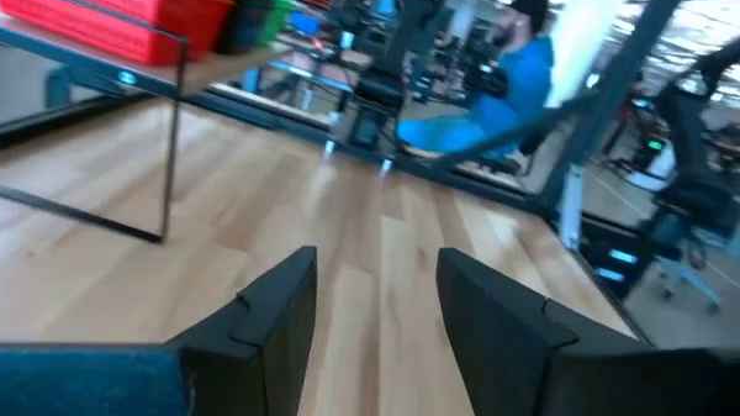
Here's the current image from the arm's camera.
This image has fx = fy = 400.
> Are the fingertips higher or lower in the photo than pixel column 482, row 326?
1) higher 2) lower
1)
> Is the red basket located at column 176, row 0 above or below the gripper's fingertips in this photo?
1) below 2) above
2)
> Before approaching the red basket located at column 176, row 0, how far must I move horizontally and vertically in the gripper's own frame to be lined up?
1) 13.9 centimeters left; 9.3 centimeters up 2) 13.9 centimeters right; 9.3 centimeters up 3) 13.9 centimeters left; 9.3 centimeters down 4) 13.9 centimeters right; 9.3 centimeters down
1)
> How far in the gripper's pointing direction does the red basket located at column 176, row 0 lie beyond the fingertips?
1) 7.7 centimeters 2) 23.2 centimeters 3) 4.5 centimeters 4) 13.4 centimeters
2)
